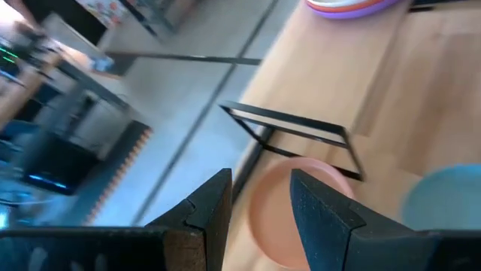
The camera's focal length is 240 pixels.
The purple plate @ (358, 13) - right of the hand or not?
Yes
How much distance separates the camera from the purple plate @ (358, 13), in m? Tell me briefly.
The depth at the purple plate @ (358, 13) is 0.363 metres.
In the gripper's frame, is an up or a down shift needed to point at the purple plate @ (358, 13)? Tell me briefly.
The gripper should go up.
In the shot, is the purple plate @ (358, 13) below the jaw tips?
No.
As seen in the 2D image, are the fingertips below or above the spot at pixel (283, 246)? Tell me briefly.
The fingertips appear above the spot at pixel (283, 246) in the 2D image.
